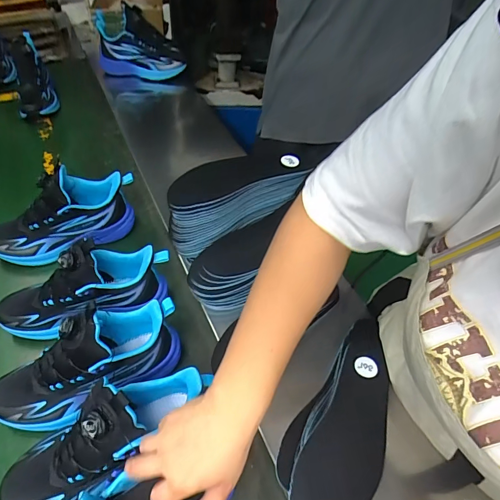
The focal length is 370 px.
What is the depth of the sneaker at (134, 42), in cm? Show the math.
Opposite edges: (95, 10), (166, 81)
True size parallel to the image plane: about 26.3 cm
Size in pixels = sqrt((166 - 95)^2 + (81 - 10)^2) = 100 px
Depth = focal length * true size / size in pixels = 370 * 26.3 / 100 = 97.3 cm
